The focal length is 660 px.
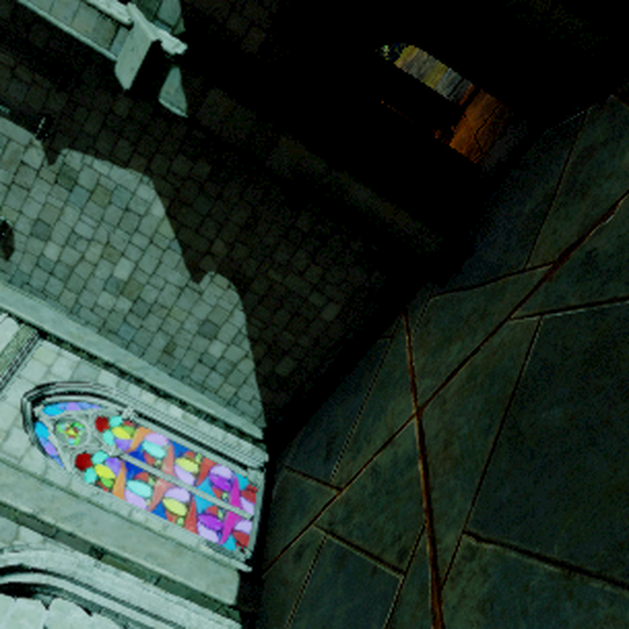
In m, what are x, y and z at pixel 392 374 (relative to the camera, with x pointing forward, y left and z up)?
(9.72, -1.12, -0.82)

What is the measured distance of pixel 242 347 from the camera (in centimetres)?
1162

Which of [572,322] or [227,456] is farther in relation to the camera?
[227,456]

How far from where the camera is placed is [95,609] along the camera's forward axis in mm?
9249

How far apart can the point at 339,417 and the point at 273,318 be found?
1963 mm

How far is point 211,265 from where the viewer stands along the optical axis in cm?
1082

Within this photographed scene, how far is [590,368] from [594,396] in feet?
1.03

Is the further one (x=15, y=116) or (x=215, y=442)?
(x=215, y=442)

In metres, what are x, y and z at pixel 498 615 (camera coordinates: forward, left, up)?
(5.69, -1.47, -2.40)

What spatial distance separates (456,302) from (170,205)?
4.70 m

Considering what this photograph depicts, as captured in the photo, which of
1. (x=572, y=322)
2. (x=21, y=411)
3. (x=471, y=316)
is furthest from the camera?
(x=21, y=411)

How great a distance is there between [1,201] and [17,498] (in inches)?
188

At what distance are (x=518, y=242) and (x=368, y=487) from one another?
3.65 meters

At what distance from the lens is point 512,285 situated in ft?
25.9

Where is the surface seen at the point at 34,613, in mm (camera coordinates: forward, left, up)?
(8791, 3593, -3758)

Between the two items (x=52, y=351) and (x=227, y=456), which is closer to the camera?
(x=52, y=351)

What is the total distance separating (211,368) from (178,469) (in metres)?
1.80

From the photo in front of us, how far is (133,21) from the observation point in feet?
27.9

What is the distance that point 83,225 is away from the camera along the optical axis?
1073 cm

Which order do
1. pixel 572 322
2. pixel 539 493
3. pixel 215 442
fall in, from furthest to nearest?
1. pixel 215 442
2. pixel 572 322
3. pixel 539 493

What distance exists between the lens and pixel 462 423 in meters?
7.46

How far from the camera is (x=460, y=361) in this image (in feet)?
26.7

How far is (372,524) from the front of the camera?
8.20 metres
